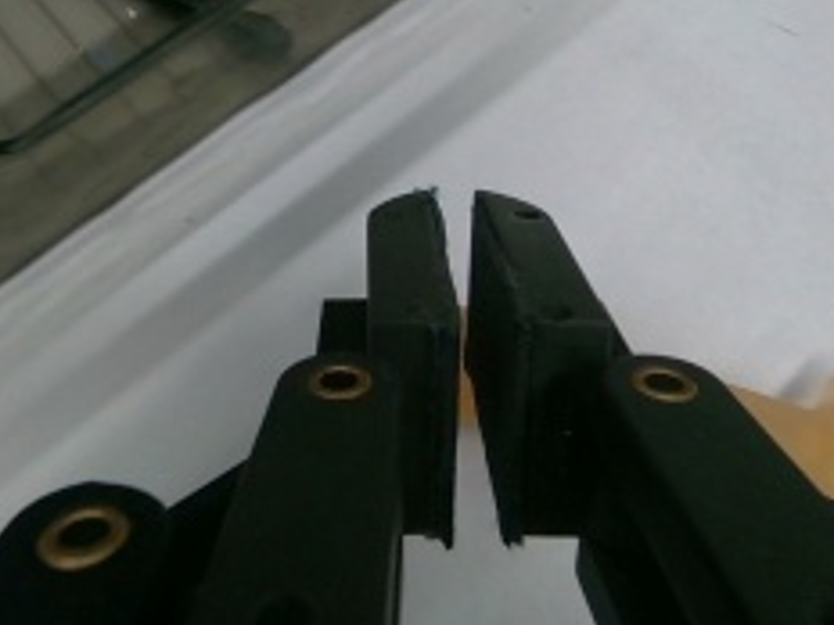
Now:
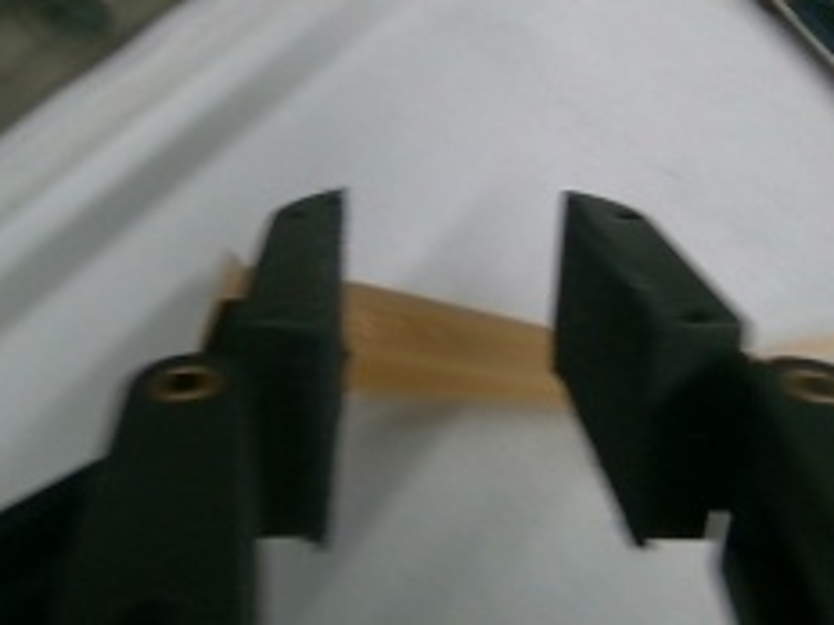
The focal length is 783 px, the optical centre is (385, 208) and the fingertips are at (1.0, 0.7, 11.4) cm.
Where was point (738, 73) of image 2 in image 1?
out of view
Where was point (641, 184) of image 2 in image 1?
[826, 237]
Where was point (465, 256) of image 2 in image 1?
[635, 302]
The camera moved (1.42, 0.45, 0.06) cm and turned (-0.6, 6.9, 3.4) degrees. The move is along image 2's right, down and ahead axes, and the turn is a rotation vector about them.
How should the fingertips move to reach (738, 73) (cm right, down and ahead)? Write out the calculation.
Same point in image 1: out of view, so can't triangulate
Depth by eye ~ 16.7 cm
Right of the camera = (x - centre x) * depth / focal length = (738 - 385) * 16.7 / 783 = 7.5 cm
Down from the camera = (y - centre y) * depth / focal length = (73 - 208) * 16.7 / 783 = -2.9 cm
Offset = (right, down, depth) - fingertips = (7.5, -2.9, 16.7) - (1.0, 0.7, 11.4) = (6.5, -3.6, 5.3) cm
Between the fingers? no
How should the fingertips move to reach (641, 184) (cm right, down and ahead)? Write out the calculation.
Same point in image 1: (826, 237)
Lens distortion: small
Corrected for the turn = (826, 237) rotated by (0.6, -6.9, -3.4) degrees = (710, 205)
Shift in x = 710 - 641 = 69 px
Pixels from centre = 710 - 385 = 325 px
Depth = (focal length * move right - pixels from centre * move ahead) / shift = (783 * 1.42 - 325 * 0.06) / 69 = (1111.86 - 19.5) / 69 = 1092.36 / 69 = 15.8 cm
Right of the camera = (x - centre x) * depth / focal length = (641 - 385) * 15.8 / 783 = 5.2 cm
Down from the camera = (y - centre y) * depth / focal length = (184 - 208) * 15.8 / 783 = -0.5 cm
Offset = (right, down, depth) - fingertips = (5.2, -0.5, 15.8) - (1.0, 0.7, 11.4) = (4.2, -1.2, 4.4) cm
Between the fingers? no
